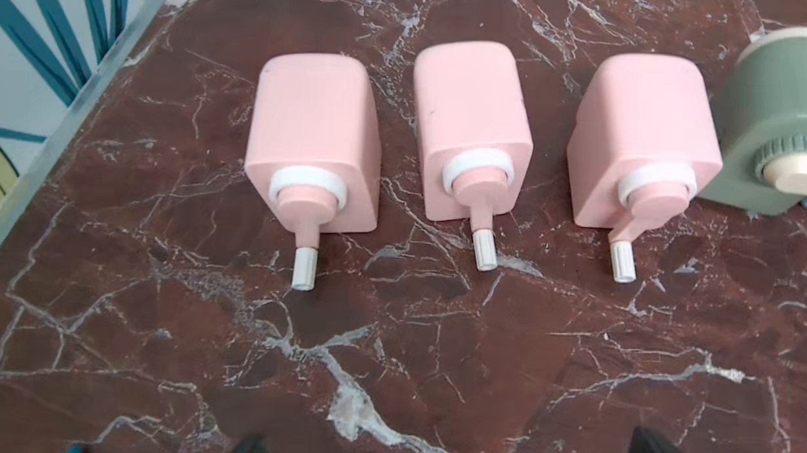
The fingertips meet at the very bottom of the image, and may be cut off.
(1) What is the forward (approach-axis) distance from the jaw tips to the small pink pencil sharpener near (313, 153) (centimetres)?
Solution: 12
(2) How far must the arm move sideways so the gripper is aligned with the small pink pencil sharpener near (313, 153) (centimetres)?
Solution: left 6
